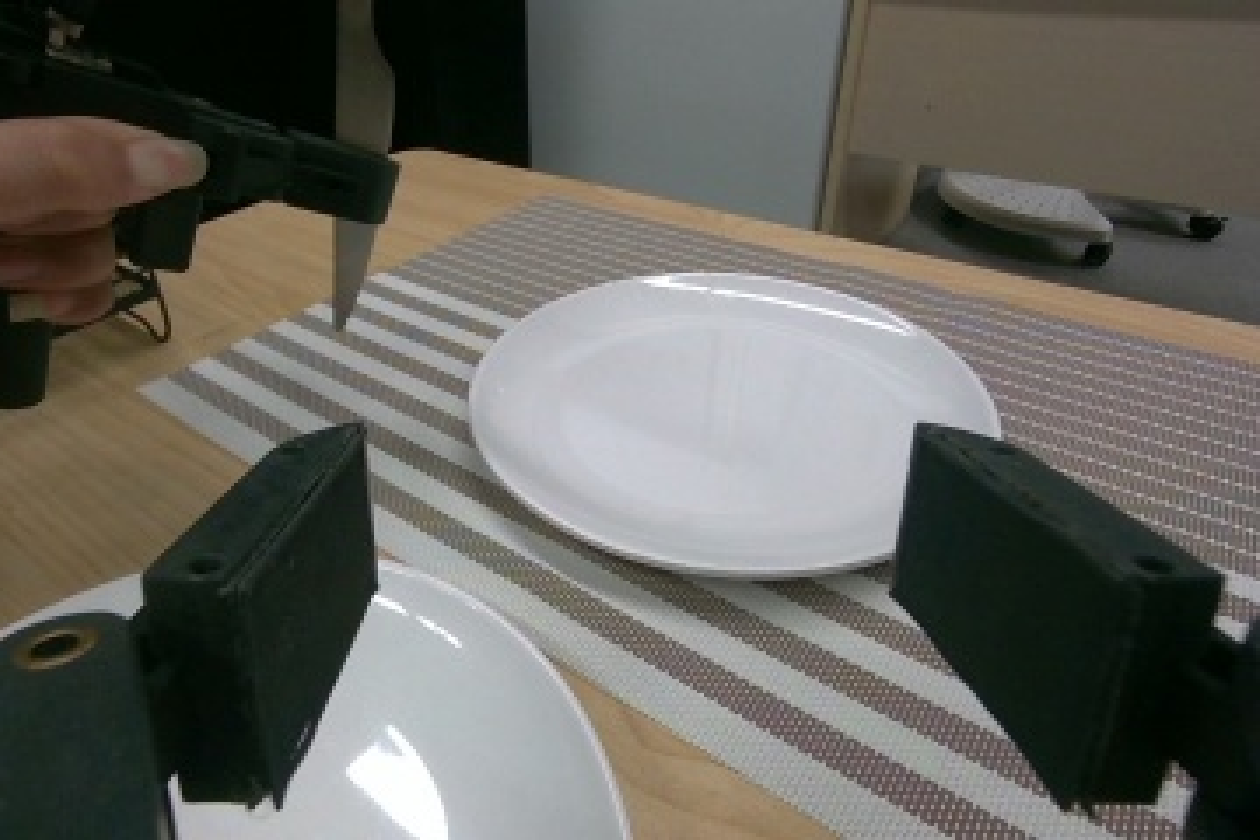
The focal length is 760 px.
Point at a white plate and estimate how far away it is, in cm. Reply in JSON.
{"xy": [701, 404], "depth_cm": 31.9}
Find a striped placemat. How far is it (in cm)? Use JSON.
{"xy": [792, 673], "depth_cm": 21.6}
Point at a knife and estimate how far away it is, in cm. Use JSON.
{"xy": [365, 75], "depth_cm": 25.9}
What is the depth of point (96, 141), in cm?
18.9
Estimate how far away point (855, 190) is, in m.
1.565
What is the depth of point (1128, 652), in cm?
6.5
